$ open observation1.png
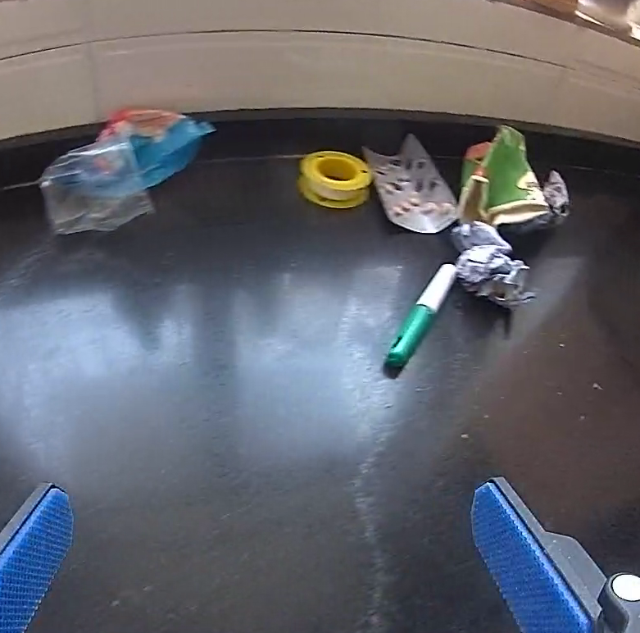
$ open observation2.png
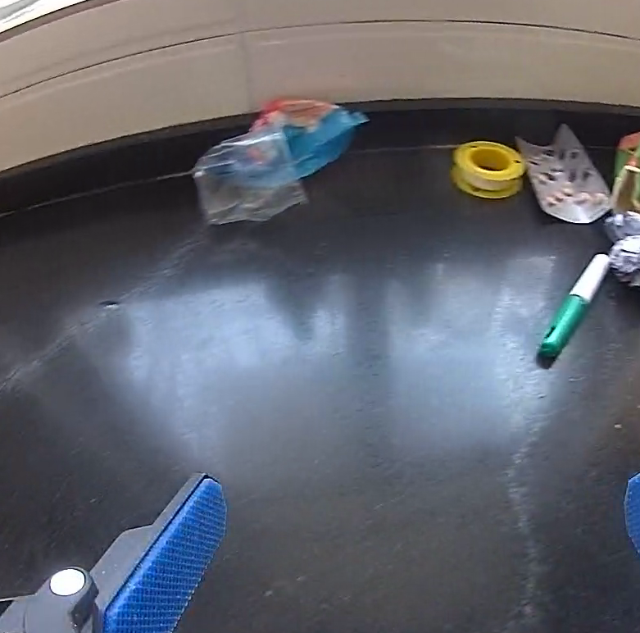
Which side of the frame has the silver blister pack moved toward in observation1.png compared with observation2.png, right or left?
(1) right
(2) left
2

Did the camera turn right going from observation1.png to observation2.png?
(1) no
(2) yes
1

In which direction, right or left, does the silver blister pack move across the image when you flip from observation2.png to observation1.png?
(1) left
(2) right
1

